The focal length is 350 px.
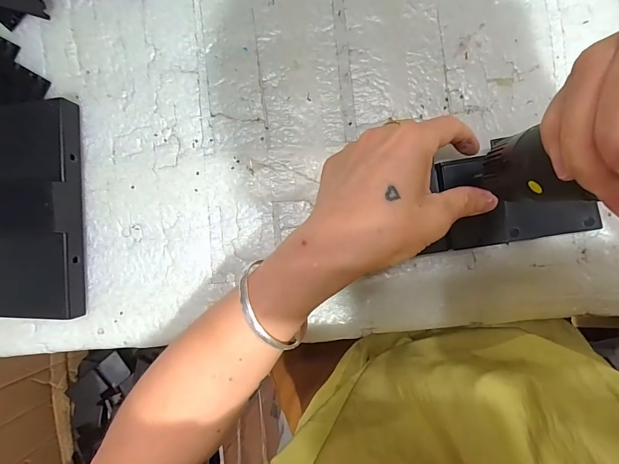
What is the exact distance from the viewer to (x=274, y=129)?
0.271 m

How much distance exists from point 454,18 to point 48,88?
322 mm

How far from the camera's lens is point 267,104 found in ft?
0.889

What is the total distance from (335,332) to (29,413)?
89.8cm

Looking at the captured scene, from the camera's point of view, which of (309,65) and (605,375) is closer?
(605,375)

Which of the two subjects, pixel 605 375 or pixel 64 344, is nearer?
pixel 605 375

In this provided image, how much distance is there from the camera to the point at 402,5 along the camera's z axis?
0.261m

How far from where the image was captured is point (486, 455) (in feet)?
0.537

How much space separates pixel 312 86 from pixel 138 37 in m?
0.146

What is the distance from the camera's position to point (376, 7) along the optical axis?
0.264 metres

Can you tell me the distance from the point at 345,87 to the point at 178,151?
139 millimetres

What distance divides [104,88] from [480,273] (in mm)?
328

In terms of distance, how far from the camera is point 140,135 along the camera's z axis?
279 mm

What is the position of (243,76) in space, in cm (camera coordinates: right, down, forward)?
(-5.1, -12.0, 27.2)

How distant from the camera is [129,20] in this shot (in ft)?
0.924

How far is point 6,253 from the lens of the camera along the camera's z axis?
0.922 feet

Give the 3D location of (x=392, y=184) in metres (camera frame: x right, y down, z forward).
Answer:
(0.044, -0.025, 0.184)

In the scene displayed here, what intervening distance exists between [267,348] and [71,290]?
169 millimetres

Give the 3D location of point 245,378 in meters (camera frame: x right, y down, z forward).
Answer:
(-0.036, 0.084, 0.200)

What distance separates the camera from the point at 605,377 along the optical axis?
0.203 m
